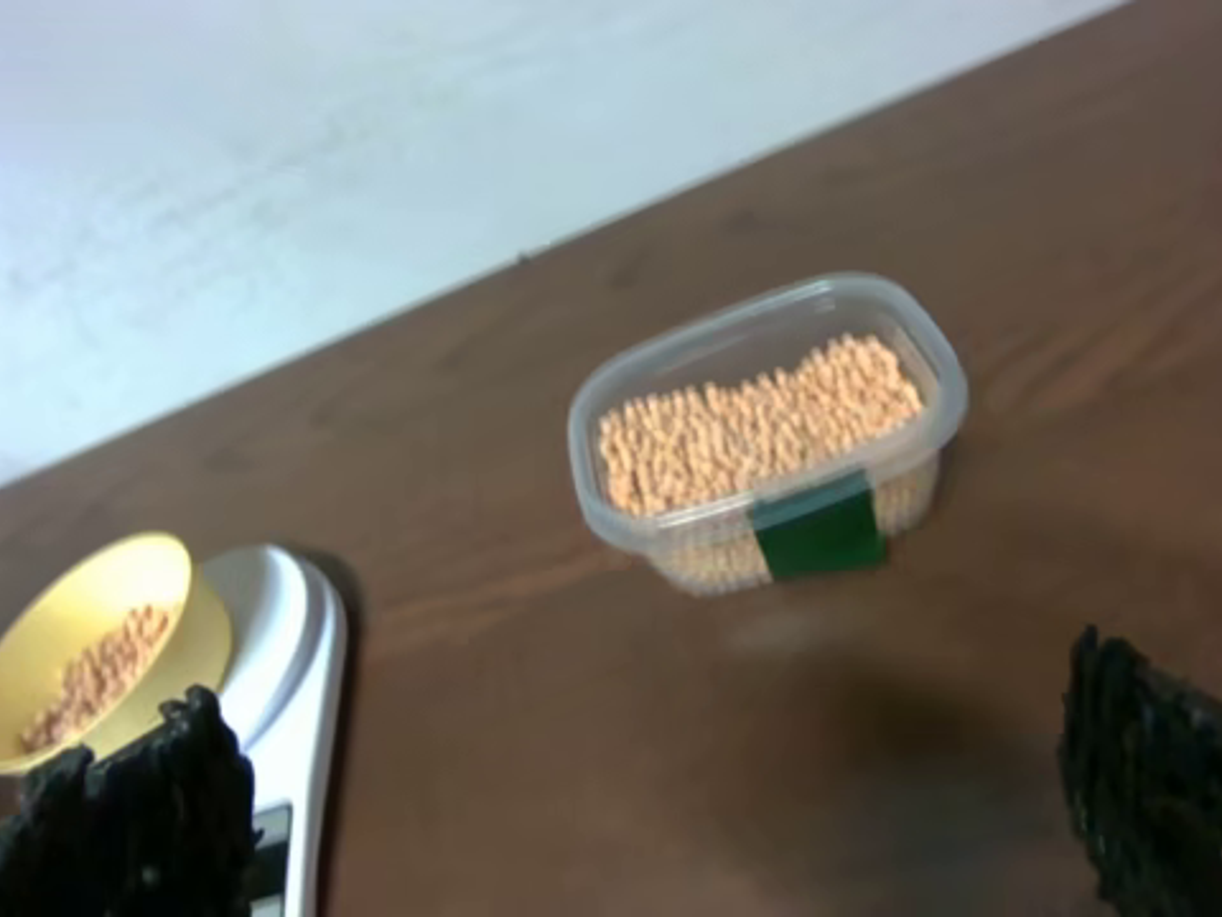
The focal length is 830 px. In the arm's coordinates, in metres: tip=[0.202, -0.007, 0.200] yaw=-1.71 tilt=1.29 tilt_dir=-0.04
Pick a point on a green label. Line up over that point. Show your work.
Green label: pixel (815, 526)
Spot straight below the gripper: below the picture
Error right in the picture: about 0.022 m
Error up in the picture: about 0.179 m
Picture right, in the arm's axes = (cos(yaw), sin(yaw)) = (cos(-1.71), sin(-1.71)) = (-0.139, -0.990)
Picture up, in the arm's axes = (-sin(yaw), cos(yaw)) = (0.990, -0.139)
Move = error right * picture right + error up * picture up = 0.022 * (-0.139, -0.990) + 0.179 * (0.990, -0.139) = (0.174, -0.047) m
Target = tip + move = (0.202, -0.007) + (0.174, -0.047) = (0.376, -0.054) m
Length of the move = sqrt(0.174^2 + (-0.047)^2) = 0.180 m
Lined up before moving (within 0.02 m)? 0.180 >= 0.02, so no
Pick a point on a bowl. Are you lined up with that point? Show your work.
Bowl: pixel (136, 574)
Spot straight below the gripper: below the picture
Error right in the picture: about -0.316 m
Error up in the picture: about 0.228 m
Picture right, in the arm's axes = (cos(yaw), sin(yaw)) = (cos(-1.71), sin(-1.71)) = (-0.139, -0.990)
Picture up, in the arm's axes = (-sin(yaw), cos(yaw)) = (0.990, -0.139)
Move = error right * picture right + error up * picture up = -0.316 * (-0.139, -0.990) + 0.228 * (0.990, -0.139) = (0.270, 0.281) m
Target = tip + move = (0.202, -0.007) + (0.270, 0.281) = (0.472, 0.274) m
Length of the move = sqrt(0.270^2 + 0.281^2) = 0.390 m
Lined up (within 0.02 m)? 0.390 >= 0.02, so no
